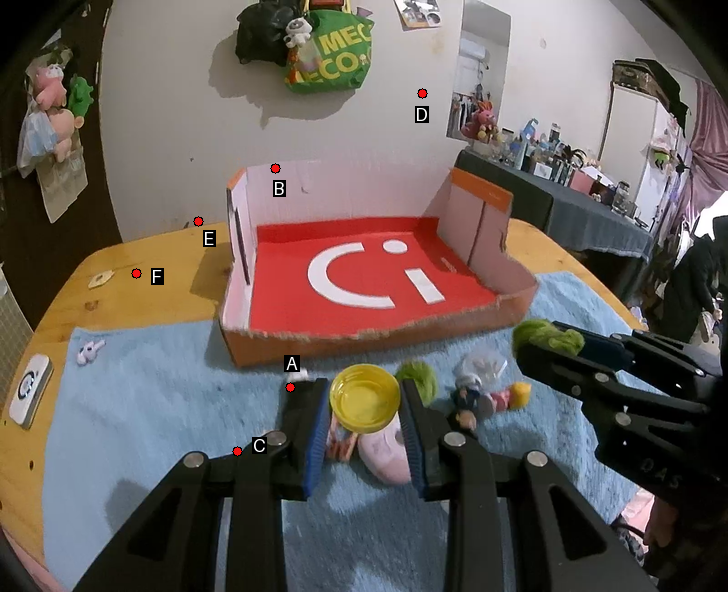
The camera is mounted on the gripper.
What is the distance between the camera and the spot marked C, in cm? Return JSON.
{"estimate_cm": 15.3}

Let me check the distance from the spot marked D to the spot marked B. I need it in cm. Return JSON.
{"estimate_cm": 114.6}

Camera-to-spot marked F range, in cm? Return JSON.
{"estimate_cm": 29.6}

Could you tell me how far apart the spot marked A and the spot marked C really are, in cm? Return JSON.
{"estimate_cm": 5.8}

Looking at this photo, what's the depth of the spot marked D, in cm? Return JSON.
{"estimate_cm": 96.2}

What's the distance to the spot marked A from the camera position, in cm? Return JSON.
{"estimate_cm": 17.7}

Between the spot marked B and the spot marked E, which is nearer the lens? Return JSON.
{"estimate": "spot marked B"}

